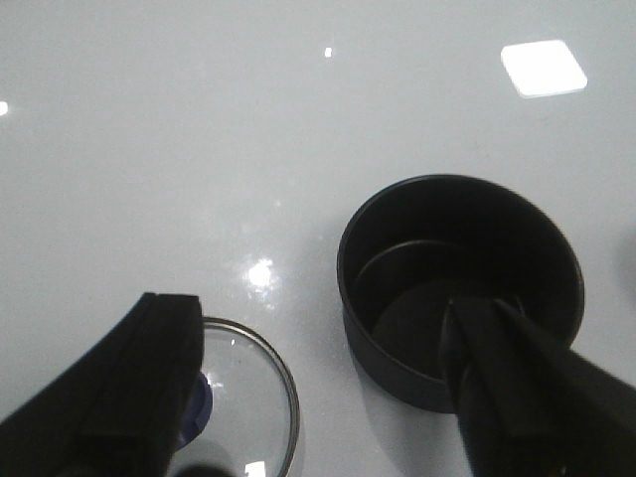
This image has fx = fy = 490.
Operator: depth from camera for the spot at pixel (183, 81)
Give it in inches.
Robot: 24.2
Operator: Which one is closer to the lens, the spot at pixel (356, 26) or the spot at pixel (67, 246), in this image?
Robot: spot at pixel (67, 246)
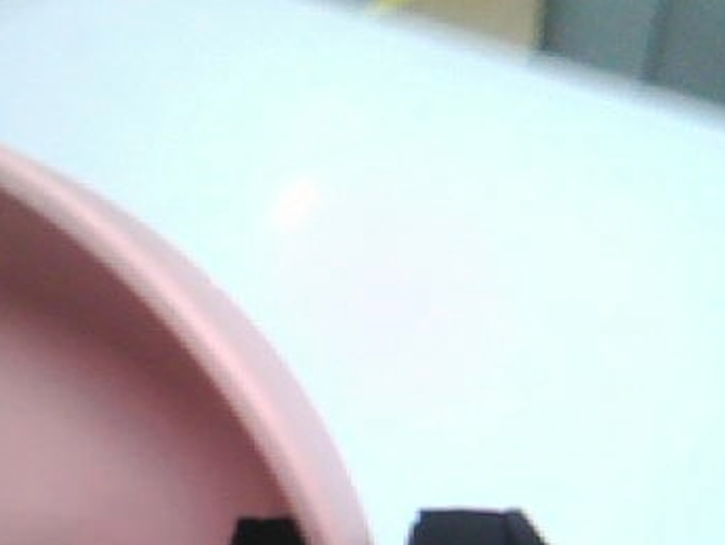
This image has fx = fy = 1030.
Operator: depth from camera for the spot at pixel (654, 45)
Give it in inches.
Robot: 44.3
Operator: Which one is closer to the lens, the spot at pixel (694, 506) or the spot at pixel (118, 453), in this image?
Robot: spot at pixel (118, 453)
